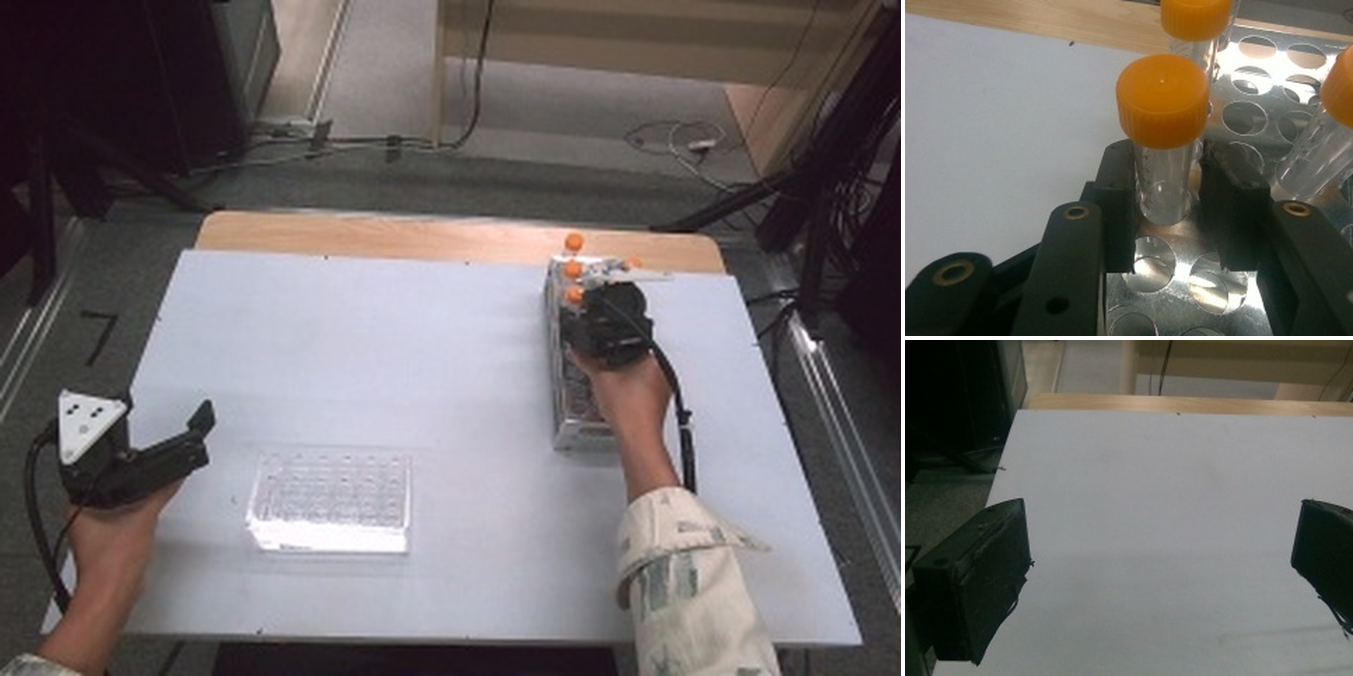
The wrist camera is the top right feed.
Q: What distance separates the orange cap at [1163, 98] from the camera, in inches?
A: 2.2 inches, roughly.
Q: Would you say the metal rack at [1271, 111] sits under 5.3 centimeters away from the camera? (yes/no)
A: no
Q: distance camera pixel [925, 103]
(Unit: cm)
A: Roughly 24.5 centimeters from the viewpoint.
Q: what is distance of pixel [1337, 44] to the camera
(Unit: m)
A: Pixel [1337, 44] sits about 0.150 meters away.
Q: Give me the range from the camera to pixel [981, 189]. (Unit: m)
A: Its depth is about 0.203 meters.
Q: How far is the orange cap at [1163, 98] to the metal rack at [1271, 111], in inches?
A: Approximately 3.7 inches.
